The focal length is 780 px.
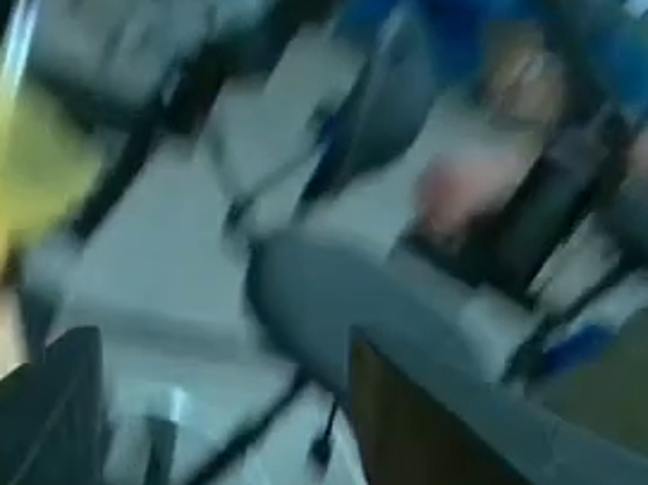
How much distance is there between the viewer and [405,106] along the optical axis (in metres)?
1.20

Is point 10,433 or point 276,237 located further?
point 276,237

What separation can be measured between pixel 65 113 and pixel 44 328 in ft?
1.06

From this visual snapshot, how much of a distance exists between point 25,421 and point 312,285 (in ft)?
3.58

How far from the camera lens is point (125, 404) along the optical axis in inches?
68.96

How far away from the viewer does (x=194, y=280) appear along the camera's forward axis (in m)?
2.32

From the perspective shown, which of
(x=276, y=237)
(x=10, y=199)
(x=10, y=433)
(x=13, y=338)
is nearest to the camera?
(x=10, y=433)

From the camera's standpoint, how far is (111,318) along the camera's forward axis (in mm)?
1954

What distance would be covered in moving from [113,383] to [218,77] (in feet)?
3.72

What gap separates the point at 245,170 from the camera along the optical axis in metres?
3.10

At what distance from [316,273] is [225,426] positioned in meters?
0.89

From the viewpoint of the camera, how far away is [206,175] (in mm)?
2863

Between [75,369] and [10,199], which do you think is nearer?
[75,369]

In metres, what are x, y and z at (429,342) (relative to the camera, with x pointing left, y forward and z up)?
(-0.156, 1.267, -0.156)

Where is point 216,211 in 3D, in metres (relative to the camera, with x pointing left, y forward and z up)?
(0.383, 2.720, 0.110)

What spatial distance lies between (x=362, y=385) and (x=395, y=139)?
1123mm

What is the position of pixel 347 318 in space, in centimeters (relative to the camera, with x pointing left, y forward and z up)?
(-3.0, 115.5, -11.1)

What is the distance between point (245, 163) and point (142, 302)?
1.19 metres

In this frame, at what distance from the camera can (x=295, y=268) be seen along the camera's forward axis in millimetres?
1167

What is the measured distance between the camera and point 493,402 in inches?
3.31

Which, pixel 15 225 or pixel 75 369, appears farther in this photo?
pixel 15 225

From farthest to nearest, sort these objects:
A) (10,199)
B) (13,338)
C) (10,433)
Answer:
(10,199) > (13,338) > (10,433)

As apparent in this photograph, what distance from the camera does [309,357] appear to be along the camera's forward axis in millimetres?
1020
